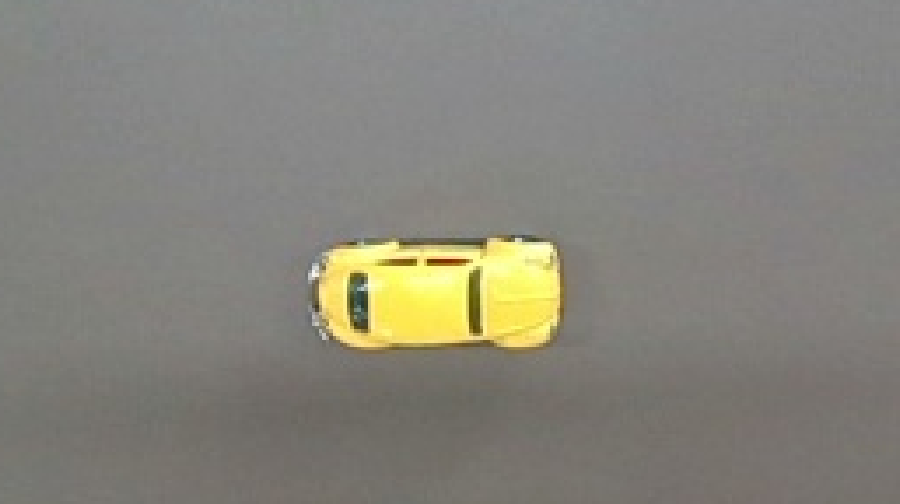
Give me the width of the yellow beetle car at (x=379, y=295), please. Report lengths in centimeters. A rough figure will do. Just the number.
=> 5
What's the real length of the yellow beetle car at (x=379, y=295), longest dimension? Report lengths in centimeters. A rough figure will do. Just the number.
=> 11
